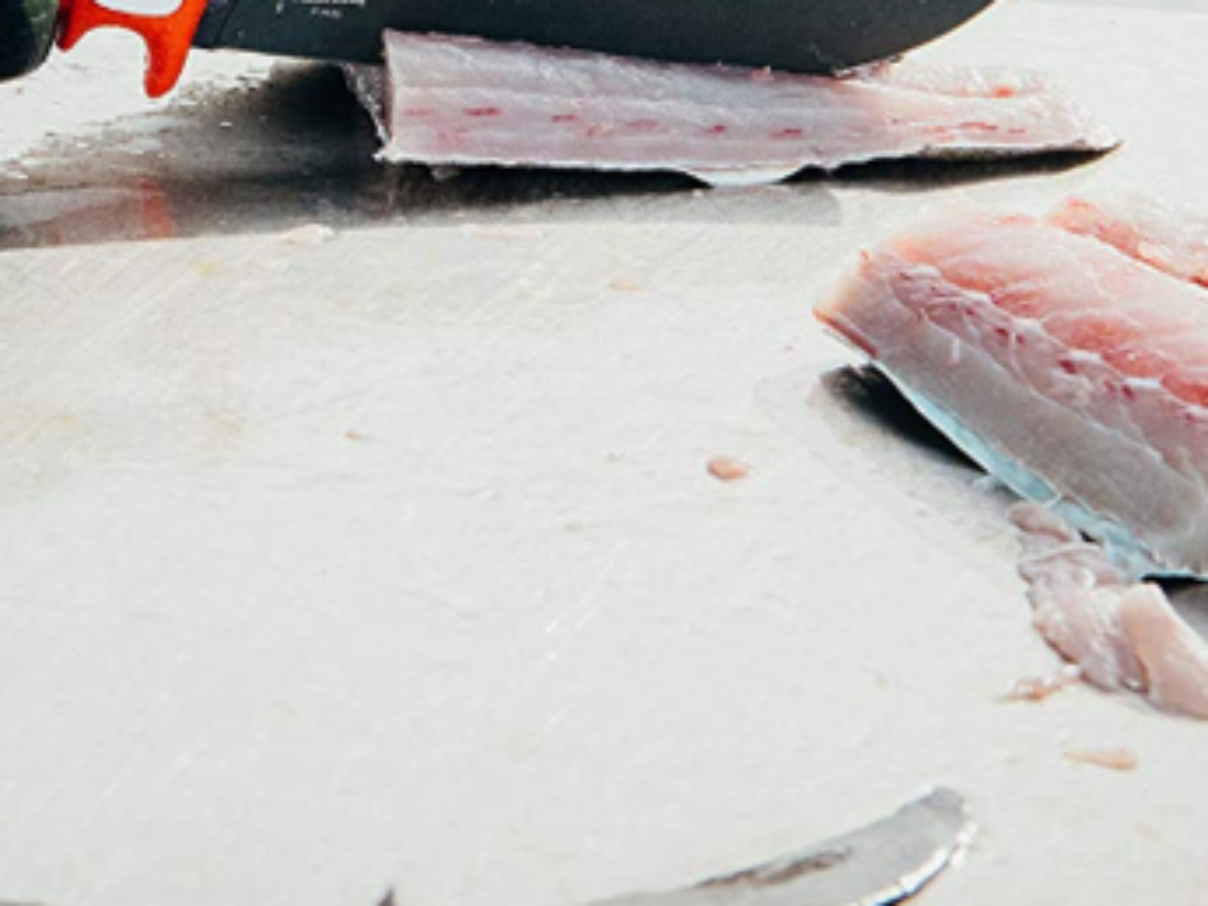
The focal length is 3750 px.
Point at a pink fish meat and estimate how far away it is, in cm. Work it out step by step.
Pixel: (702, 113)
Opposite edges: (365, 99), (1115, 141)
Span in pixels = sqrt((1115 - 365)^2 + (141 - 99)^2) = 751 px
Actual span ≈ 21.0 cm
Depth = focal length * actual span / span in pixels = 3750 * 21.0 / 751 = 104.9 cm
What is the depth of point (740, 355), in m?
0.96
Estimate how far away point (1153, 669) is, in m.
0.84
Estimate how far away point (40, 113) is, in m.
1.07
